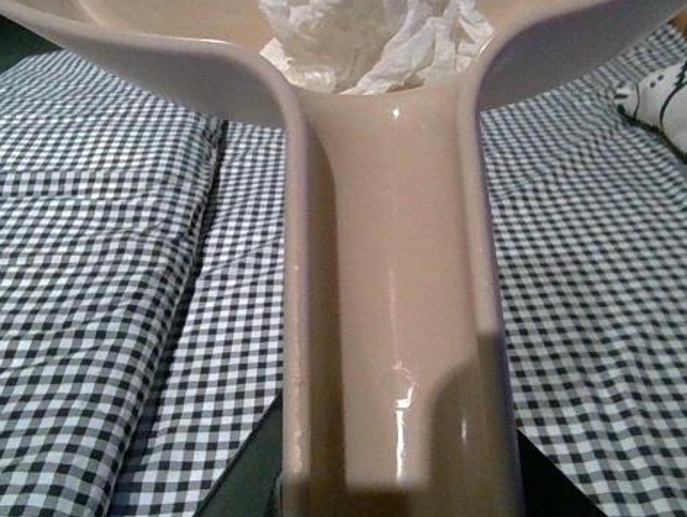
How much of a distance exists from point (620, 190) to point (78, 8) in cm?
87.8

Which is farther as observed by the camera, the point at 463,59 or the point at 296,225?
the point at 463,59

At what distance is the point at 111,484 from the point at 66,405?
0.082 meters

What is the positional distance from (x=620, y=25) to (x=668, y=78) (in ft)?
3.511

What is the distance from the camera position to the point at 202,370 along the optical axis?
24.91 inches

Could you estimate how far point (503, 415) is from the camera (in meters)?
0.074

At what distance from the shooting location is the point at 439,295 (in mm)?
86

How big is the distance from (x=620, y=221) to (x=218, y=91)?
32.82 inches

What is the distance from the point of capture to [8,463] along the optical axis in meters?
0.454

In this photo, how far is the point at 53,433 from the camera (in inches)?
18.86

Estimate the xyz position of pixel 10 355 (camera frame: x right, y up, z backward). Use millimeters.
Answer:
(-323, -94, -551)

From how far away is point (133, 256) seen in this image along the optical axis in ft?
2.230

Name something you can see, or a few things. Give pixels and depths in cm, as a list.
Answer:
- pale dustpan [394,281]: 9.1 cm

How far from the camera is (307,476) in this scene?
0.068 m

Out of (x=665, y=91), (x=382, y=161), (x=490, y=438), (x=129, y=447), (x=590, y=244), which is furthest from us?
(x=665, y=91)

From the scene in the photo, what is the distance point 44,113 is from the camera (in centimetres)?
102.6

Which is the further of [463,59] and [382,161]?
[463,59]

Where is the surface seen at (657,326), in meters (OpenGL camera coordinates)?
(0.349, -0.076, -0.652)
